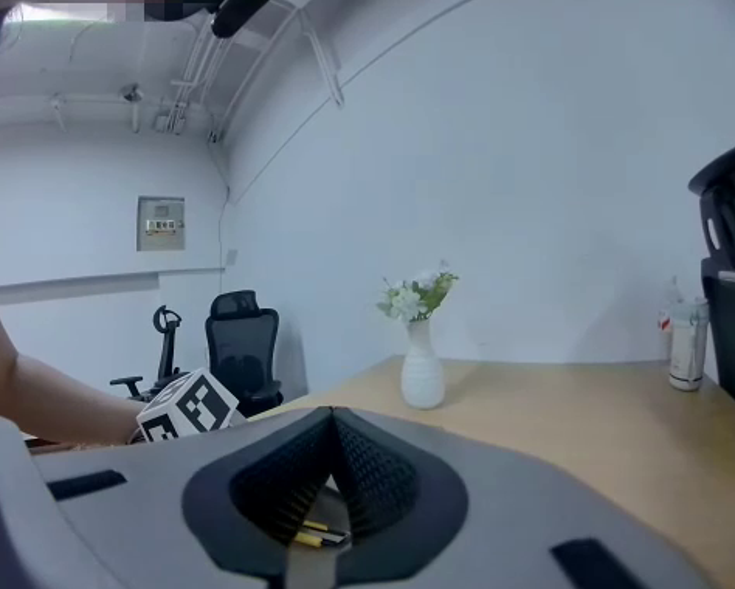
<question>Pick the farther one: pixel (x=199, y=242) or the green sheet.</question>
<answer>I can't find the green sheet in this picture.</answer>
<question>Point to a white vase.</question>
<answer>(x=420, y=366)</answer>
